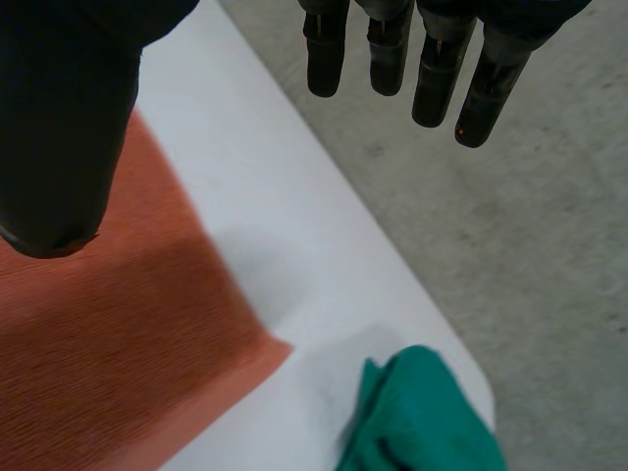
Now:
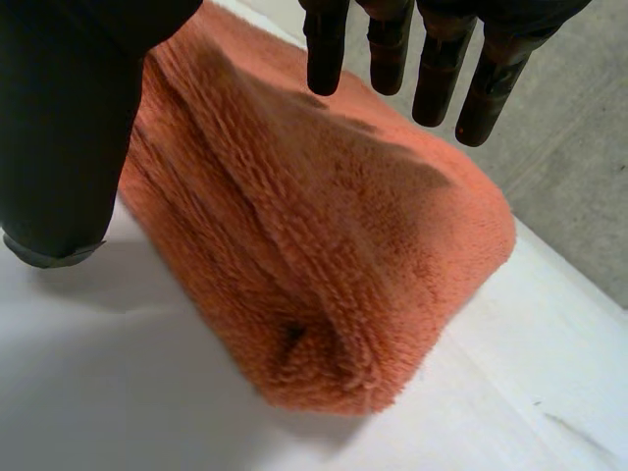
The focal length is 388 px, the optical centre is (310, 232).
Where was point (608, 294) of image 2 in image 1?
[347, 179]
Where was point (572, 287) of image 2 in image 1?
[286, 165]
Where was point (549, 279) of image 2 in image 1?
[249, 153]
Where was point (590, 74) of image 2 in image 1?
out of view
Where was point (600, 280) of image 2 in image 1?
[343, 166]
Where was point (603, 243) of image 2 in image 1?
[350, 134]
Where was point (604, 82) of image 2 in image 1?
out of view
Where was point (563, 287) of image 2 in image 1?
[265, 163]
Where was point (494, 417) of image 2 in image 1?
out of view
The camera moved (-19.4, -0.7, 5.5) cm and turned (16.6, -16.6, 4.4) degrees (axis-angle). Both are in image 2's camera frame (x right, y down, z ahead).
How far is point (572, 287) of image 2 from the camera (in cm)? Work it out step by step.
In image 1: (286, 165)
Lens distortion: small
With the camera's turn undone = (286, 165) rotated by (-16.6, 16.6, -4.4) degrees = (400, 276)
Parallax in x = 400 − 572 = -172 px
Pixels from centre = 400 − 310 = 90 px
Depth = (focal length × move right − pixels from centre × move ahead) ÷ parallax = (388 × (-19.4) − 90 × 5.5) ÷ (-172) = (-7527.2 − 495) ÷ (-172) = -8022.2 ÷ (-172) = 46.6 cm
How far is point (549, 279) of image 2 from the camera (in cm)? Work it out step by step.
In image 1: (249, 153)
Lens distortion: small
With the camera's turn undone = (249, 153) rotated by (-16.6, 16.6, -4.4) degrees = (362, 268)
Parallax in x = 362 − 549 = -187 px
Pixels from centre = 362 − 310 = 52 px
Depth = (focal length × move right − pixels from centre × move ahead) ÷ parallax = (388 × (-19.4) − 52 × 5.5) ÷ (-187) = (-7527.2 − 286) ÷ (-187) = -7813.2 ÷ (-187) = 41.8 cm
